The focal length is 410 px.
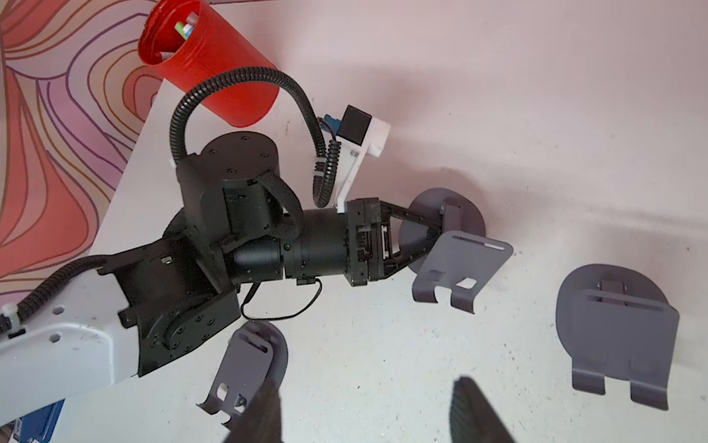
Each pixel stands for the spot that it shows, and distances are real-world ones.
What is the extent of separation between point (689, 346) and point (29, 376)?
45.7cm

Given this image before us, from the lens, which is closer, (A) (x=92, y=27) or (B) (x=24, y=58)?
(B) (x=24, y=58)

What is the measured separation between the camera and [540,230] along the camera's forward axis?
0.389 m

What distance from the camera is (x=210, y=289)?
32.7 cm

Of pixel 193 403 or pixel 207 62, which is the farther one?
pixel 193 403

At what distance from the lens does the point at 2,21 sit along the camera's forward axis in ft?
1.888

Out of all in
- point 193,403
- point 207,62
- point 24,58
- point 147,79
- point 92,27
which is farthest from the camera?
point 147,79

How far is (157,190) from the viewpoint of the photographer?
652 mm

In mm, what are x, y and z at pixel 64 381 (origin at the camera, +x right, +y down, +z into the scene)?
(-182, 92, 280)

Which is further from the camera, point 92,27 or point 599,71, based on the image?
point 92,27

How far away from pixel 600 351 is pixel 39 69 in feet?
2.612

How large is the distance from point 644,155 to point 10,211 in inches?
32.83

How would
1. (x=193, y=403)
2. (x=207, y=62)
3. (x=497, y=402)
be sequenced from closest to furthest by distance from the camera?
(x=497, y=402) < (x=207, y=62) < (x=193, y=403)

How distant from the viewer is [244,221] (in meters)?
0.315

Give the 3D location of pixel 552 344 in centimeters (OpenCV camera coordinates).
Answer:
(17.2, 9.7, 36.4)

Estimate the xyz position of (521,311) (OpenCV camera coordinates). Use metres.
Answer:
(0.153, 0.074, 0.381)

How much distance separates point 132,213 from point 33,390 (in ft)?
1.434

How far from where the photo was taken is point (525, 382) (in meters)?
0.367

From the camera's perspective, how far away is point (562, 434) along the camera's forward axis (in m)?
0.348

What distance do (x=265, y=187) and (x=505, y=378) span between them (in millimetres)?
259

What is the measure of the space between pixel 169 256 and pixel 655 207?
41.1 cm

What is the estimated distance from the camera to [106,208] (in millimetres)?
759

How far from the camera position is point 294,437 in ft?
1.473
